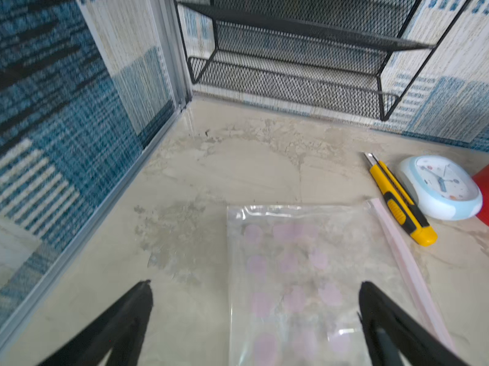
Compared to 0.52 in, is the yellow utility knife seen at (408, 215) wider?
Yep.
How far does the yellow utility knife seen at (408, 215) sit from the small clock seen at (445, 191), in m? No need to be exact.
0.07 m.
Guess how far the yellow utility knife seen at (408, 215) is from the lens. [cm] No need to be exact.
29 cm.
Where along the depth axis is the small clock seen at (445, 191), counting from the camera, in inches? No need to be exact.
12 in.
